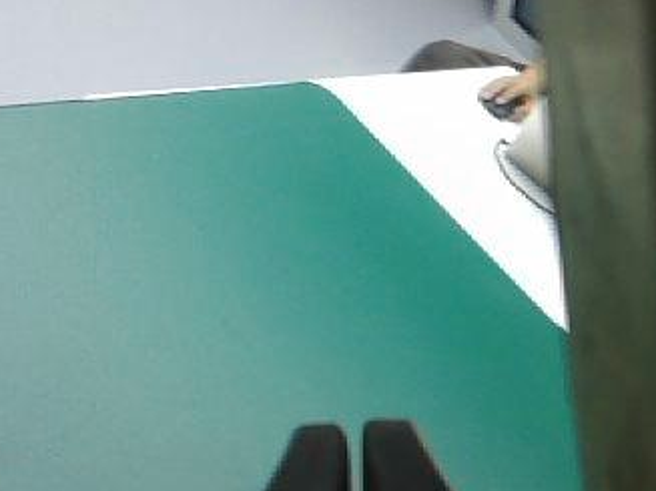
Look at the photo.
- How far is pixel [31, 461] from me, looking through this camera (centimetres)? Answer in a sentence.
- The estimated depth of pixel [31, 461] from the camera is 49.6 centimetres.
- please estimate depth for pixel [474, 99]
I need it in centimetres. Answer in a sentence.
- The z-distance from the camera to pixel [474, 99] is 115.8 centimetres.
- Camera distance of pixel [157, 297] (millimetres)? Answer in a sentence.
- Measured from the camera, pixel [157, 297] is 628 millimetres away.
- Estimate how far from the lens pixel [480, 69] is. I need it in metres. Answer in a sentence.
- The depth of pixel [480, 69] is 1.240 metres.
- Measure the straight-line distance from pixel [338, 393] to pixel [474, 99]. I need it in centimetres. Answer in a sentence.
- The Euclidean distance from pixel [338, 393] to pixel [474, 99] measures 59.6 centimetres.
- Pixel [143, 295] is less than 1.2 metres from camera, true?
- Yep
